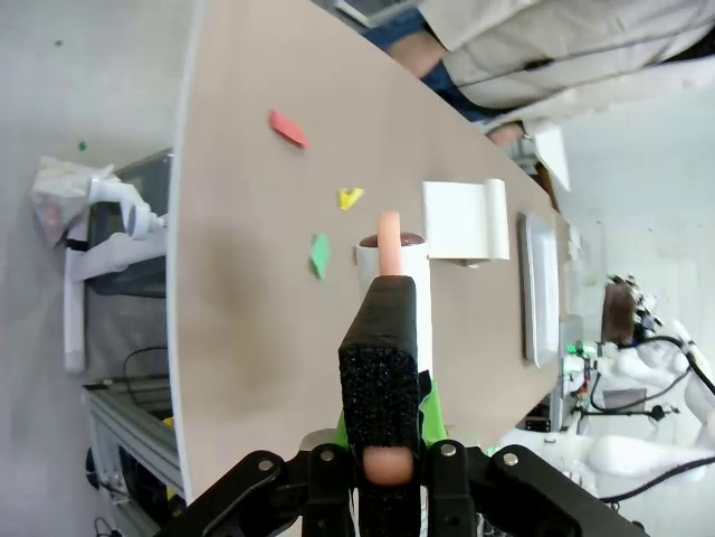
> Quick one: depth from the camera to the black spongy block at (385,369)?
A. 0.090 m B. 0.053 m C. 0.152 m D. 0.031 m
A. 0.090 m
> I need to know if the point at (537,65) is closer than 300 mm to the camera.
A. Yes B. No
B. No
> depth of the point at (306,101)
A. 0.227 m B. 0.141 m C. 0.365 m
C. 0.365 m
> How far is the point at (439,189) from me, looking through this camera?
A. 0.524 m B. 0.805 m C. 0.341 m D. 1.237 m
A. 0.524 m
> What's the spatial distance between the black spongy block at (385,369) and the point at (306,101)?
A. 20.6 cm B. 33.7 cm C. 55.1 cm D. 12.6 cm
B. 33.7 cm
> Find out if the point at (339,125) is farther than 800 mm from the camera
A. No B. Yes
A. No
